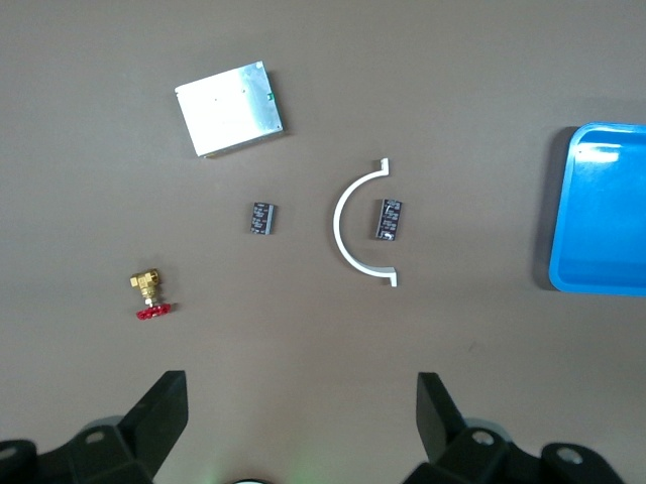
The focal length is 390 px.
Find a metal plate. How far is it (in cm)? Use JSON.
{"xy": [229, 110], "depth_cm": 55.6}
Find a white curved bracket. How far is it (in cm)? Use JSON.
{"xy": [389, 272], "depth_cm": 61.8}
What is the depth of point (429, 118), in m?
0.602
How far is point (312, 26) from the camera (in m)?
0.576
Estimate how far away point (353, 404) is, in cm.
67.6
